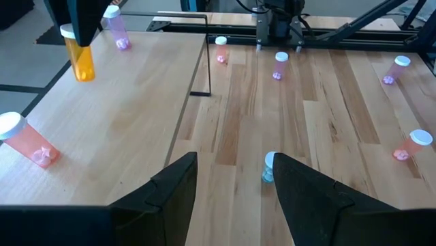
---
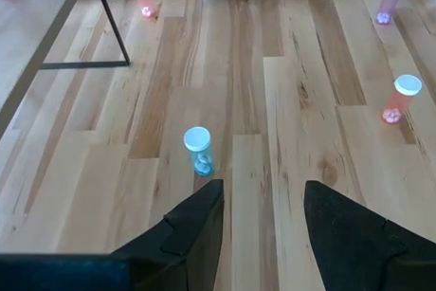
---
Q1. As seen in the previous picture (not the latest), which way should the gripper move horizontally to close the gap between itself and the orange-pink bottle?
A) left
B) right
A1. A

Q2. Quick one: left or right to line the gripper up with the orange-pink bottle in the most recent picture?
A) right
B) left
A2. A

